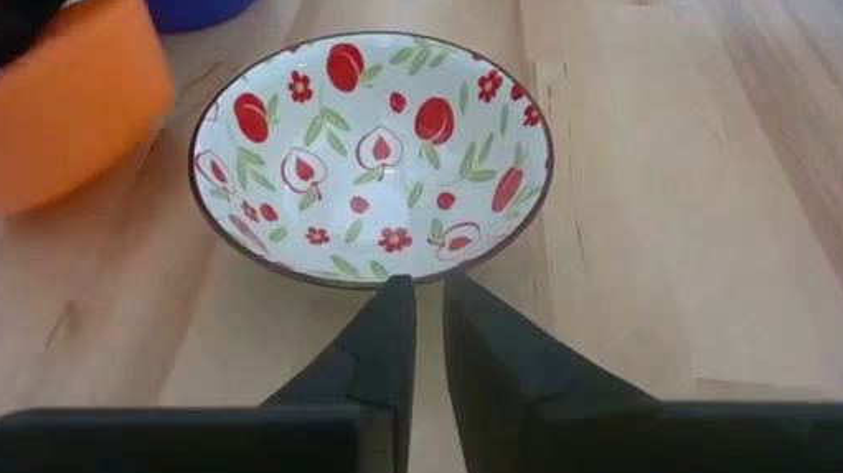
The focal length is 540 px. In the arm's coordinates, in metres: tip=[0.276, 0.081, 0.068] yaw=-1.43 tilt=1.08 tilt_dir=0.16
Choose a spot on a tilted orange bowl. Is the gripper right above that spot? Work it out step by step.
Tilted orange bowl: pixel (40, 93)
Spot straight below the gripper: (425, 436)
Error right in the image ≈ -0.130 m
Error up in the image ≈ 0.091 m
Image right, in the arm's axes = (cos(yaw), sin(yaw)) = (cos(-1.43), sin(-1.43)) = (0.140, -0.990)
Image up, in the arm's axes = (-sin(yaw), cos(yaw)) = (0.990, 0.140)
Move = error right · image right + error up · image up = -0.130 · (0.140, -0.990) + 0.091 · (0.990, 0.140) = (0.072, 0.141) m
Goal = tip + move = (0.276, 0.081) + (0.072, 0.141) = (0.348, 0.222) m
Distance to move = √(0.072² + 0.141²) = 0.158 m
Lined up (within 0.02 m)? 0.158 ≥ 0.02, so no
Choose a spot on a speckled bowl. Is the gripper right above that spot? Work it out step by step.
Speckled bowl: pixel (372, 152)
Spot straight below the gripper: (425, 436)
Error right in the image ≈ -0.018 m
Error up in the image ≈ 0.112 m
Image right, in the arm's axes = (cos(yaw), sin(yaw)) = (cos(-1.43), sin(-1.43)) = (0.140, -0.990)
Image up, in the arm's axes = (-sin(yaw), cos(yaw)) = (0.990, 0.140)
Move = error right · image right + error up · image up = -0.018 · (0.140, -0.990) + 0.112 · (0.990, 0.140) = (0.108, 0.034) m
Goal = tip + move = (0.276, 0.081) + (0.108, 0.034) = (0.384, 0.115) m
Distance to move = √(0.108² + 0.034²) = 0.113 m
Lined up (within 0.02 m)? 0.113 ≥ 0.02, so no
